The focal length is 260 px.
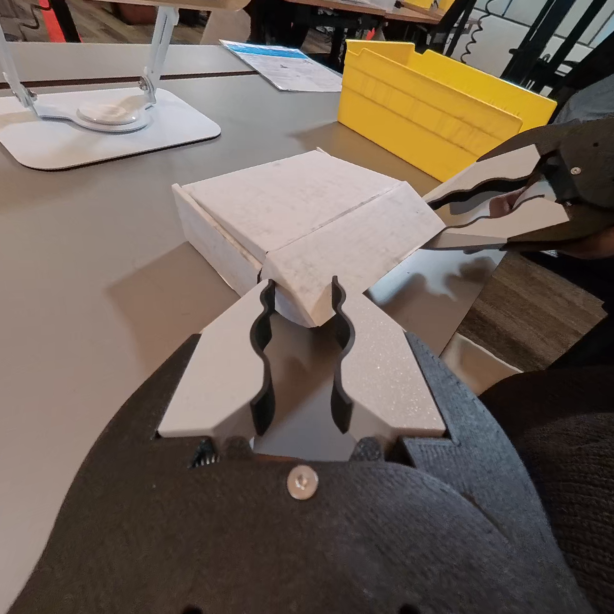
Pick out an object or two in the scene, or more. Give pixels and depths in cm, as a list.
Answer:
- yellow bin [432,99]: 34.9 cm
- paper sheet [286,66]: 60.4 cm
- white mailer box [292,212]: 17.4 cm

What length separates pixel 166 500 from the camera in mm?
47

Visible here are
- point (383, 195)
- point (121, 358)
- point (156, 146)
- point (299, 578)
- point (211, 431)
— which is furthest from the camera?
point (156, 146)

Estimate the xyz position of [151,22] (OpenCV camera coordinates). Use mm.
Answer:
(-1850, -3387, 3070)

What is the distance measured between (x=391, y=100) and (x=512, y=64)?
149.3cm

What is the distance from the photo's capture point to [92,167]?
26.8 cm

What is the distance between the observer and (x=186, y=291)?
0.667ft

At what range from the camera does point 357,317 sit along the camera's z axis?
4.05 inches

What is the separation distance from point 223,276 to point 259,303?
11.1 cm

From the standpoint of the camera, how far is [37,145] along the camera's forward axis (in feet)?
0.870

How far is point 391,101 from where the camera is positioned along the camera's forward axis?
38.5cm

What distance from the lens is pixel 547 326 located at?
133.8 cm

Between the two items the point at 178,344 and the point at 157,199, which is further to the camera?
the point at 157,199

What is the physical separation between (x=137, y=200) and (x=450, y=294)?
32.3cm

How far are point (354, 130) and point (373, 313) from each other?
47.2 cm

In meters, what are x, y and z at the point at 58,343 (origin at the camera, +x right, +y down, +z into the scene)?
(-0.157, 0.023, 0.163)

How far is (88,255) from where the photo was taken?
8.06 inches

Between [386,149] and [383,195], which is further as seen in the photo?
[386,149]
